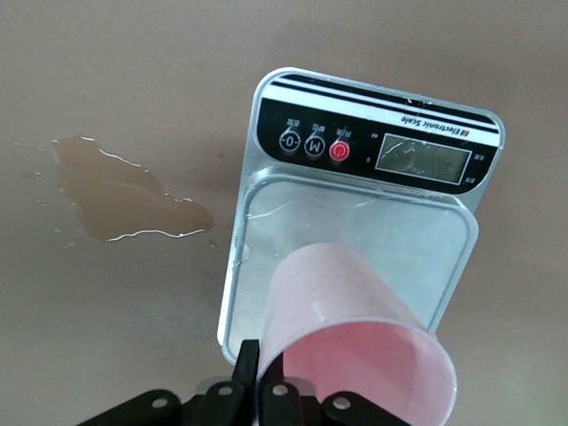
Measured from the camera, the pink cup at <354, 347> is 19 centimetres away.
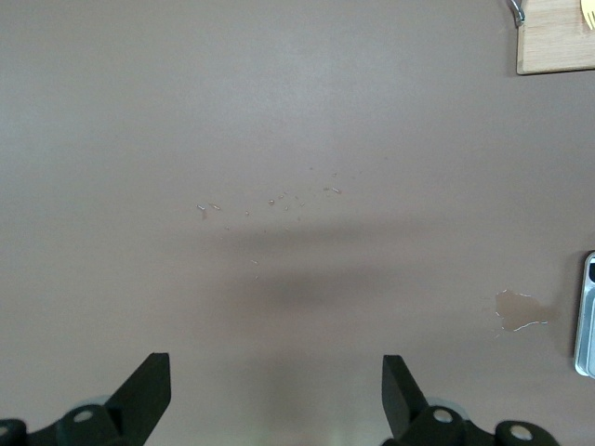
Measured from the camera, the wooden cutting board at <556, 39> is 47 centimetres away.
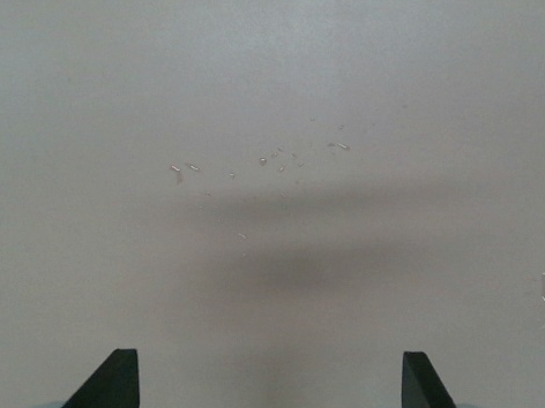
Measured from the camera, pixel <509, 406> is 58 centimetres away.
